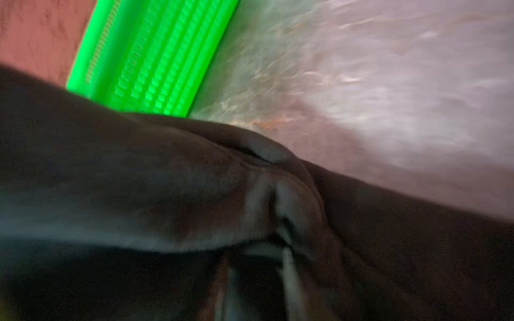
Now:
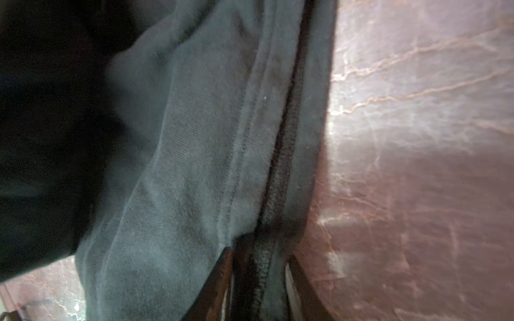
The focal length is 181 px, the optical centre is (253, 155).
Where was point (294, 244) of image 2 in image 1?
moved
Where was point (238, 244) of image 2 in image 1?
moved
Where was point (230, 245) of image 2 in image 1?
moved
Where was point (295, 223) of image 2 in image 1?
moved
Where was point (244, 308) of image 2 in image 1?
moved
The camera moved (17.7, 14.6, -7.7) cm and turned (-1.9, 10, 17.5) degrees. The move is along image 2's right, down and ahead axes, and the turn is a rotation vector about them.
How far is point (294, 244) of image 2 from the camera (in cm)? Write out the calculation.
Same point in image 1: it moved, so can't triangulate
Estimated depth ≈ 8.7 cm
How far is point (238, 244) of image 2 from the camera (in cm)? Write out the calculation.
Same point in image 1: it moved, so can't triangulate
Estimated depth ≈ 8.6 cm
